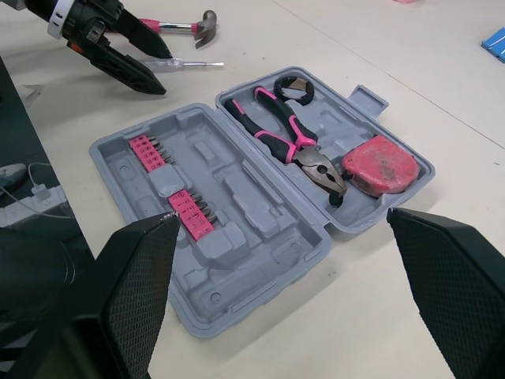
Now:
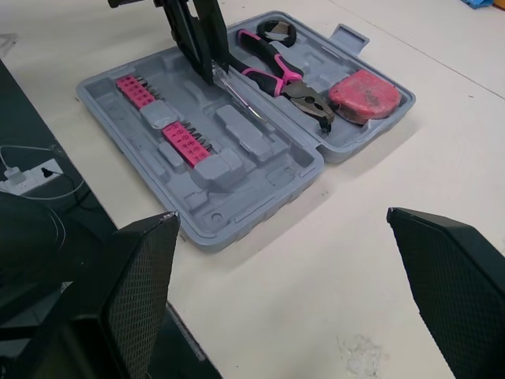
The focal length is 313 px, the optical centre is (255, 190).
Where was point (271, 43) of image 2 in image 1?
[287, 102]
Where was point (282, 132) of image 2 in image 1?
[290, 206]
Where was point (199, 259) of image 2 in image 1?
[193, 346]
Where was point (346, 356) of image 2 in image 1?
out of view
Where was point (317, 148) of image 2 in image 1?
[325, 227]
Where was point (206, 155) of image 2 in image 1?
[209, 229]
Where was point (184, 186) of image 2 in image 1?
[184, 263]
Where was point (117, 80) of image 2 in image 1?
[131, 141]
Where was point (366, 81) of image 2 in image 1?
[383, 150]
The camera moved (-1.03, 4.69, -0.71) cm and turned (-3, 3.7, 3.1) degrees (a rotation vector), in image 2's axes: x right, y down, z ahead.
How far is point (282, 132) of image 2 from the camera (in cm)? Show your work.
In image 1: (290, 206)
Lens distortion: small
Without the rotation = (290, 206) rotated by (3, -3.7, -3.1) degrees = (270, 188)
Disparity in y = 188 - 132 = 56 px
Pixels from centre = 188 - 190 = -2 px
Depth = (focal length × move down - pixels from centre × move ahead) / disparity = (313 × 4.69 - (-2) × (-0.71)) / 56 = (1467.97 - 1.42) / 56 = 1466.55 / 56 = 26.2 cm
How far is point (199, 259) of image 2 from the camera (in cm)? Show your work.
In image 1: (193, 346)
Lens distortion: small
Without the rotation = (193, 346) rotated by (3, -3.7, -3.1) degrees = (182, 332)
Disparity in y = 332 - 259 = 73 px
Pixels from centre = 332 - 190 = 142 px
Depth = (focal length × move down - pixels from centre × move ahead) / disparity = (313 × 4.69 - 142 × (-0.71)) / 73 = (1467.97 - (-100.82)) / 73 = 1568.79 / 73 = 21.5 cm
